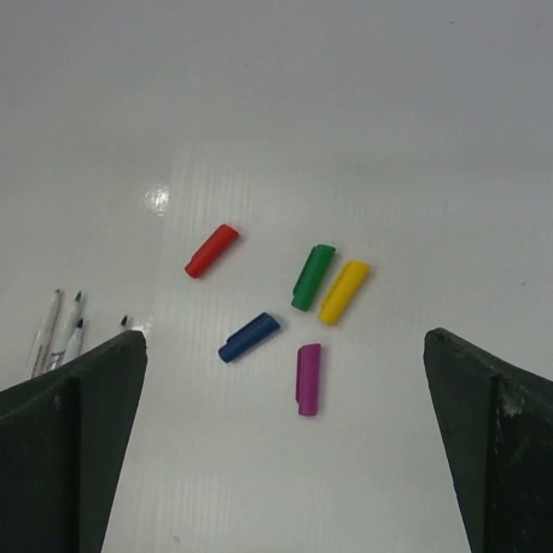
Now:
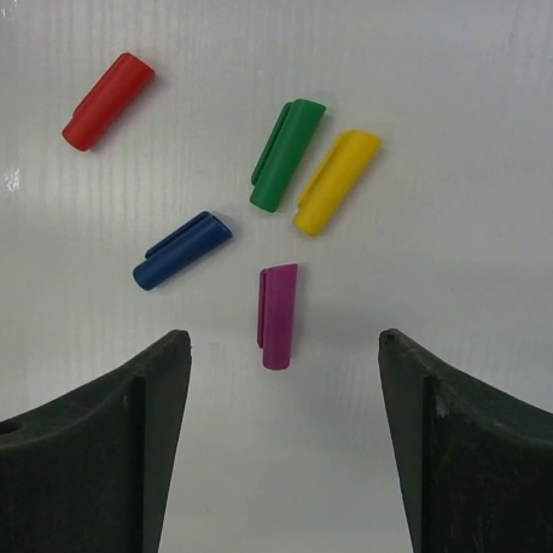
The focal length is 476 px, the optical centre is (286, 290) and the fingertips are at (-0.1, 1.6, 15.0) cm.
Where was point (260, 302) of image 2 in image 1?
[297, 369]
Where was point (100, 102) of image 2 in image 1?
[207, 251]
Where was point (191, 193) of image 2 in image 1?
[257, 304]
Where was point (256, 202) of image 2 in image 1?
[295, 305]
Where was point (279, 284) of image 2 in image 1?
[309, 357]
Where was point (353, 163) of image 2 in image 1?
[352, 279]
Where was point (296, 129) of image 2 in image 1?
[318, 261]
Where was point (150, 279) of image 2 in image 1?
[228, 355]
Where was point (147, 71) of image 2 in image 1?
[234, 233]
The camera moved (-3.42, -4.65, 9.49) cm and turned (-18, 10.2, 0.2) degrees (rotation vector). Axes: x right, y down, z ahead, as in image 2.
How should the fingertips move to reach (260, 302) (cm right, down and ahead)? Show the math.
Same point in image 1: (297, 369)
Lens distortion: small
Corrected for the turn = (297, 369) rotated by (18, -10.2, -0.2) degrees = (211, 218)
Parallax in y = 218 - 302 = -84 px
Pixels from centre = 218 - 290 = -72 px
Depth = (focal length * move down - pixels from centre * move ahead) / parallax = (476 * (-4.65) - (-72) * 9.49) / (-84) = (-2213.4 - (-683.28)) / (-84) = -1530.12 / (-84) = 18.2 cm
Right of the camera = (x - centre x) * depth / focal length = (260 - 286) * 18.2 / 476 = -1.0 cm
Down from the camera = (y - centre y) * depth / focal length = (302 - 290) * 18.2 / 476 = 0.5 cm
Offset = (right, down, depth) - fingertips = (-1.0, 0.5, 18.2) - (-0.1, 1.6, 15.0) = (-0.9, -1.1, 3.2) cm
Would closing now pinch that exact spot? no
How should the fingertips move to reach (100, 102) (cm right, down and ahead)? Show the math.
Same point in image 1: (207, 251)
Lens distortion: small, but the shift is too small to rely on once the turn is undone
Estimated depth ~ 17.2 cm
Right of the camera = (x - centre x) * depth / focal length = (100 - 286) * 17.2 / 476 = -6.7 cm
Down from the camera = (y - centre y) * depth / focal length = (102 - 290) * 17.2 / 476 = -6.8 cm
Offset = (right, down, depth) - fingertips = (-6.7, -6.8, 17.2) - (-0.1, 1.6, 15.0) = (-6.6, -8.4, 2.2) cm
Would closing now pinch that exact spot? no
